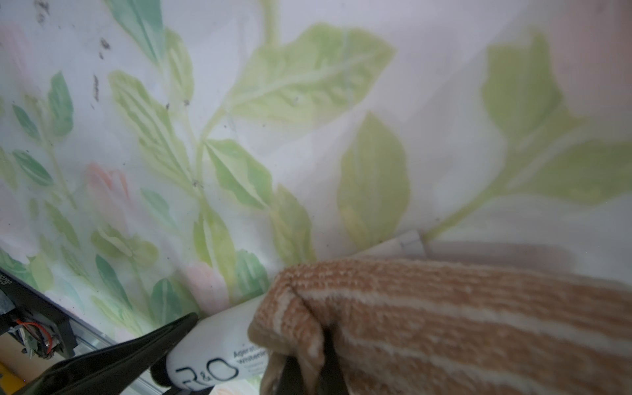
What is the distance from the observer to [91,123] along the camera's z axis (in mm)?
118

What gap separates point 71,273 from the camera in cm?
19.4

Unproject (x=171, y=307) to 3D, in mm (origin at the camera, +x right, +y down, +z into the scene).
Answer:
(-102, 71, 161)

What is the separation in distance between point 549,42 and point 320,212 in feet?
0.254

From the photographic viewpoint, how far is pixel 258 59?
0.258 ft

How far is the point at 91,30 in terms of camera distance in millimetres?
96

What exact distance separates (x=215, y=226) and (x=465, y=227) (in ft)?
0.361

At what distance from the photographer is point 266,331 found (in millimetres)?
81

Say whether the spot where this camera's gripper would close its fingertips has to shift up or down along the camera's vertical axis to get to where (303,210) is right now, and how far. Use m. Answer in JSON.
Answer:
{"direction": "up", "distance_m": 0.048}

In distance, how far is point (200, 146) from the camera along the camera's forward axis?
0.100m

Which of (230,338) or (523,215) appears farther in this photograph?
(230,338)

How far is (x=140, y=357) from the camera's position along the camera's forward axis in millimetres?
114

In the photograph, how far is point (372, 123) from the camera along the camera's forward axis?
7.3 centimetres

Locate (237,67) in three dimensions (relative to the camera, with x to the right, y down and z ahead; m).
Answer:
(-0.027, -0.046, 0.082)

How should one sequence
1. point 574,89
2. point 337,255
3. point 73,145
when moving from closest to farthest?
point 574,89
point 337,255
point 73,145

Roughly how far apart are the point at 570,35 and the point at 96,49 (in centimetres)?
16.6

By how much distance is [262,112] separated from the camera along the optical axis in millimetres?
85

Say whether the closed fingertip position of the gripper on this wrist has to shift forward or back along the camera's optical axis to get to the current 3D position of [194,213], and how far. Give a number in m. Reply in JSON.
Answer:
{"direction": "forward", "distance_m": 0.022}

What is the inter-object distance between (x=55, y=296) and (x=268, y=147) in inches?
12.11

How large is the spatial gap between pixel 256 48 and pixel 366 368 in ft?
0.368

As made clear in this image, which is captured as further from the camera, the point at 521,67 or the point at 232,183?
the point at 232,183

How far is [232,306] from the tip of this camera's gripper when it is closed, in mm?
63

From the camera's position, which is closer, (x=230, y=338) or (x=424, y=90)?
(x=424, y=90)

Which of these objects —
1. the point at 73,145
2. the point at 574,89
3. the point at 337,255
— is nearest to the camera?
the point at 574,89

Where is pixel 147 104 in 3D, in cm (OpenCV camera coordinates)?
(-7.5, -4.2, 10.1)

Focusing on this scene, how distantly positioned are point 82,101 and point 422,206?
0.552 ft

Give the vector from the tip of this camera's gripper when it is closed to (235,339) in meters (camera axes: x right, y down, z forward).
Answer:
(-0.038, 0.013, 0.015)
